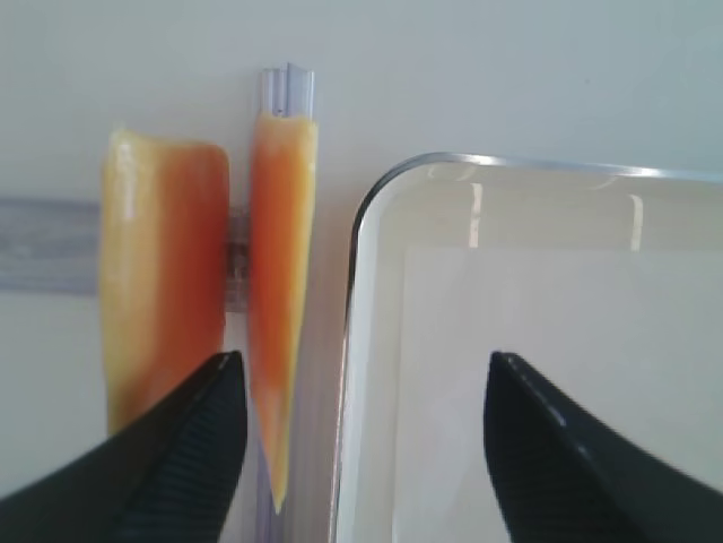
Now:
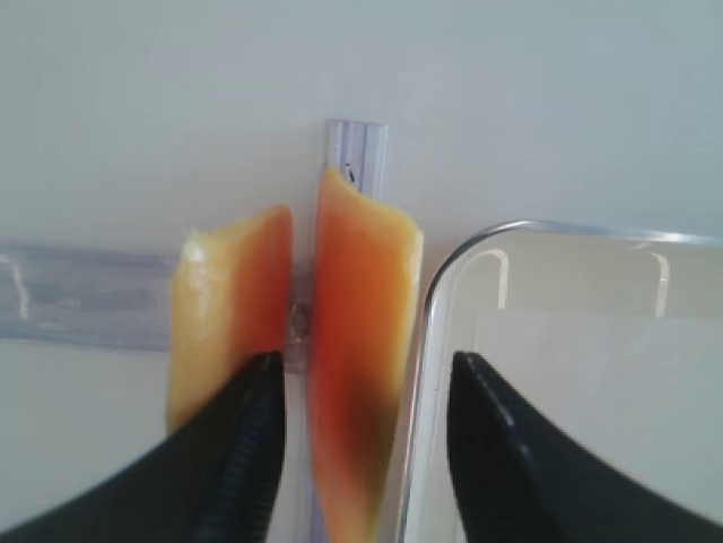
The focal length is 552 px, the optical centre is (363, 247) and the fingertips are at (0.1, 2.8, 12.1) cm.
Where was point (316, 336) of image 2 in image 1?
[253, 273]
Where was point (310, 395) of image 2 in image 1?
[250, 332]
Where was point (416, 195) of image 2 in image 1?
[344, 137]
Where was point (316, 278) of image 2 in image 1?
[251, 219]
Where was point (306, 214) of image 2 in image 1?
[242, 160]
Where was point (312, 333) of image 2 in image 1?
[250, 271]
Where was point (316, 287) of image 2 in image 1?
[251, 227]
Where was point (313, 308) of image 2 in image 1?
[250, 247]
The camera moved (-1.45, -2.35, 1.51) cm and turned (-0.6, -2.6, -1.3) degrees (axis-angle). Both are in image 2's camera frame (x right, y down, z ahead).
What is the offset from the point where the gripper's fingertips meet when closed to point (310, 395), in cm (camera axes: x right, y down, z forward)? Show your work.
Match in image 1: (250, 332)
Lens distortion: small
Without the rotation = (250, 332) rotated by (0.6, 2.6, 1.3) degrees = (274, 323)
Shift in y = 323 - 395 = -72 px
Pixels from centre = 323 - 247 = 76 px
Depth = (focal length * move down - pixels from centre * move ahead) / shift = (552 * (-2.35) - 76 * 1.51) / (-72) = (-1297.2 - 114.76) / (-72) = -1411.96 / (-72) = 19.6 cm
Right of the camera = (x - centre x) * depth / focal length = (310 - 363) * 19.6 / 552 = -1.9 cm
Down from the camera = (y - centre y) * depth / focal length = (395 - 247) * 19.6 / 552 = 5.3 cm
From the fingertips = (right, down, depth) - fingertips = (-1.9, 5.3, 19.6) - (0.1, 2.8, 12.1) = (-2.0, 2.5, 7.5) cm
Between the fingers? no
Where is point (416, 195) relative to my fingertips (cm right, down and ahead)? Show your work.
Match in image 1: (344, 137)
Lens distortion: small
Without the rotation = (344, 137) rotated by (0.6, 2.6, 1.3) degrees = (372, 131)
Shift in y = 131 - 195 = -64 px
Pixels from centre = 131 - 247 = -116 px
Depth = (focal length * move down - pixels from centre * move ahead) / shift = (552 * (-2.35) - (-116) * 1.51) / (-64) = (-1297.2 - (-175.16)) / (-64) = -1122.04 / (-64) = 17.5 cm
Right of the camera = (x - centre x) * depth / focal length = (416 - 363) * 17.5 / 552 = 1.7 cm
Down from the camera = (y - centre y) * depth / focal length = (195 - 247) * 17.5 / 552 = -1.6 cm
From the fingertips = (right, down, depth) - fingertips = (1.7, -1.6, 17.5) - (0.1, 2.8, 12.1) = (1.6, -4.4, 5.4) cm
Between the fingers? no
